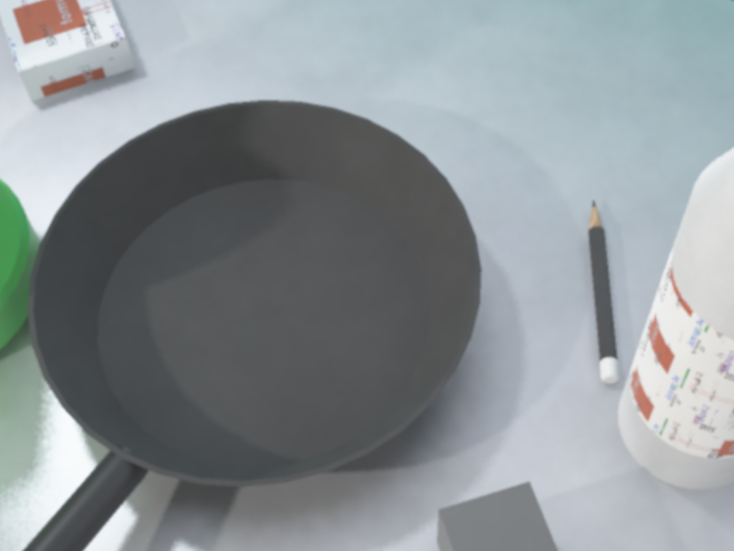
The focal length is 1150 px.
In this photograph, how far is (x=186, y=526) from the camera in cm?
58.5

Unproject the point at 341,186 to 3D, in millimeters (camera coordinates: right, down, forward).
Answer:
(-15, -53, 687)

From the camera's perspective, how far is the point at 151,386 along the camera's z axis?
0.624 metres

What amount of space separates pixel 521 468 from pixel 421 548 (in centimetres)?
6.8

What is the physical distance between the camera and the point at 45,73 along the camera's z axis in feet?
2.381

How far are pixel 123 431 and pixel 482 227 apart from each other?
0.237 meters

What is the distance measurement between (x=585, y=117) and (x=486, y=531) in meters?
0.297

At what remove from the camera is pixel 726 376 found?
0.486 meters

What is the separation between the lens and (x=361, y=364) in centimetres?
62.6

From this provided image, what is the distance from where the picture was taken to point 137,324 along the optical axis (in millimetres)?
645

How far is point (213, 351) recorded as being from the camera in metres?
0.634

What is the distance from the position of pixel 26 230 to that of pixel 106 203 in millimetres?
47

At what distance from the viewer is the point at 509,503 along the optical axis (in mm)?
538

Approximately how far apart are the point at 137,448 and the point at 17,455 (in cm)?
7.8

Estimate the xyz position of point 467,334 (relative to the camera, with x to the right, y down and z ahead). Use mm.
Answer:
(51, 30, 587)

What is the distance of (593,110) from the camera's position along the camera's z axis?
72.0 cm

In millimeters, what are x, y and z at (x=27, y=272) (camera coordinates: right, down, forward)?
(-188, -2, 640)
